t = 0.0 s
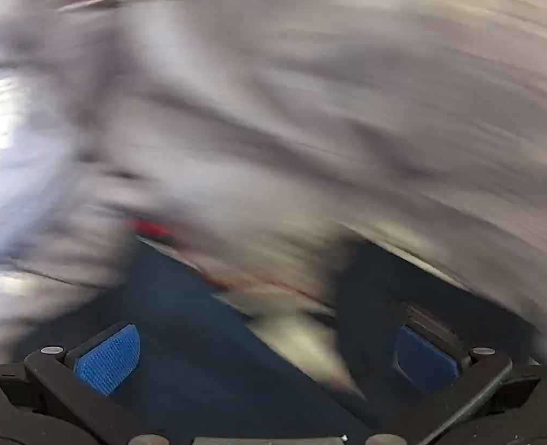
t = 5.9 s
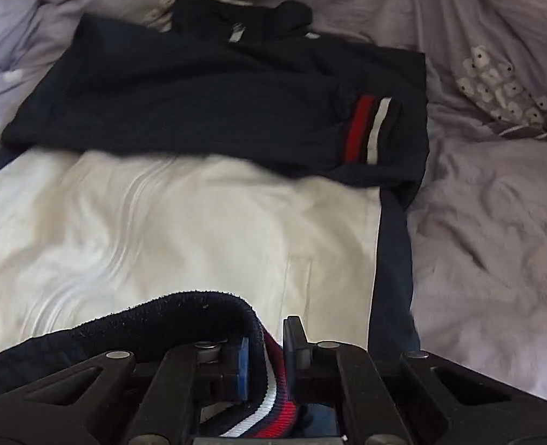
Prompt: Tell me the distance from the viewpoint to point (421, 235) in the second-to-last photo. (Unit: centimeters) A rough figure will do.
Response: 33 cm

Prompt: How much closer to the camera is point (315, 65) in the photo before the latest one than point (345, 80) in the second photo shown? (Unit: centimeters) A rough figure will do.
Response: 14 cm

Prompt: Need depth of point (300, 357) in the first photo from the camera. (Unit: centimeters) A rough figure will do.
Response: 26 cm

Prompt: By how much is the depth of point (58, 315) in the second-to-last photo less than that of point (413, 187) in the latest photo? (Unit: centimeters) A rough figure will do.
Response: 5 cm

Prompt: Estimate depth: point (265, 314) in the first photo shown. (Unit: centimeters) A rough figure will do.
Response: 29 cm

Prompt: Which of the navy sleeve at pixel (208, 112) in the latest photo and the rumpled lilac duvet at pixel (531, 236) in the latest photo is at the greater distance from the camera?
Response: the navy sleeve

